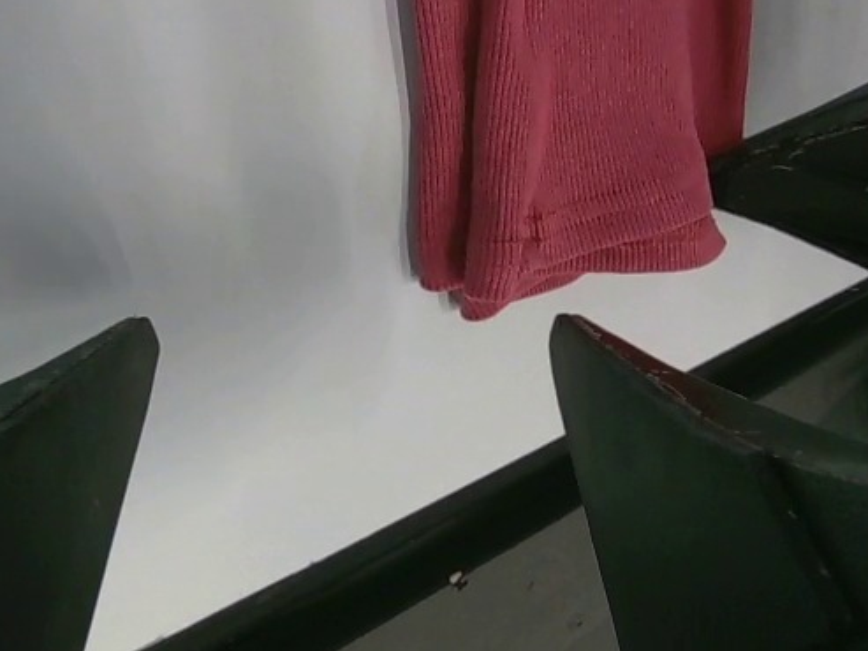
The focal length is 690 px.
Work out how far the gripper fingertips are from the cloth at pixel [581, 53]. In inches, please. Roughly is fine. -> 4 inches
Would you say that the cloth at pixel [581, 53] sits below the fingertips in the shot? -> no
